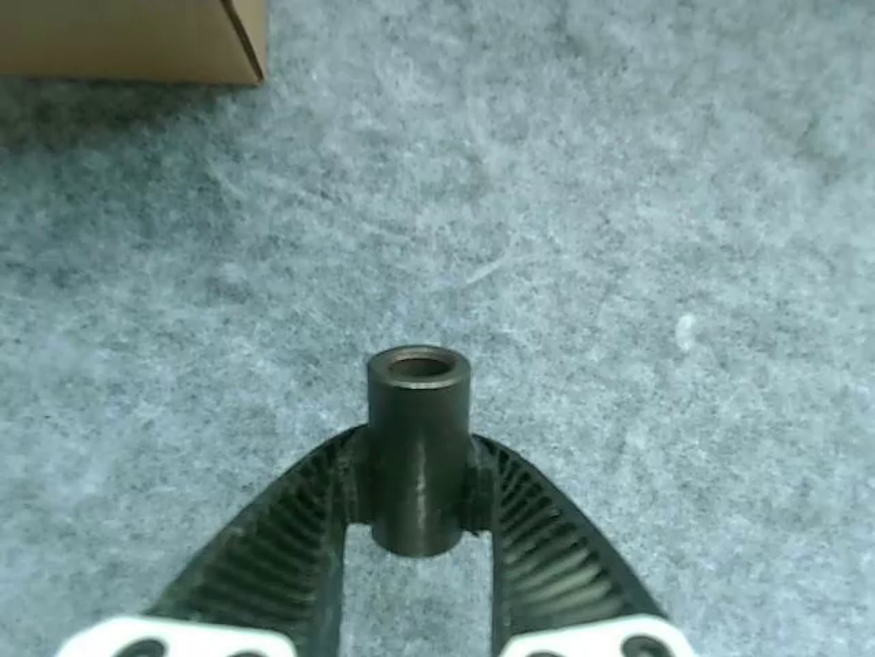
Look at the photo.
Input: If this photo were rotated 90 degrees clockwise, would the brown cardboard box at 129,40 end up nearer the top or bottom?
a: bottom
b: top
Output: b: top
Input: If this photo were printed as a transparency, would the brown cardboard box at 129,40 appear on the right or left when viewed face-up?
a: left
b: right
Output: a: left
